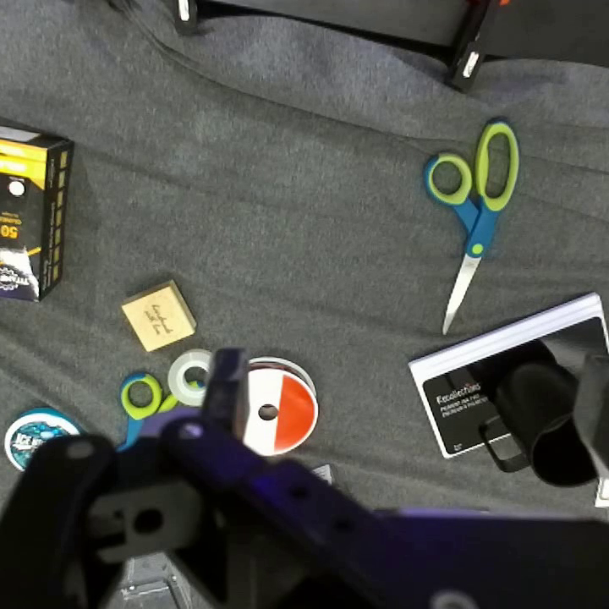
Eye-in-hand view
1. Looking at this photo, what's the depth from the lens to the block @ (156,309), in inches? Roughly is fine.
Around 22 inches.
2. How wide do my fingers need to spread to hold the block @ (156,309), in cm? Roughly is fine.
I'd estimate 5 centimeters.
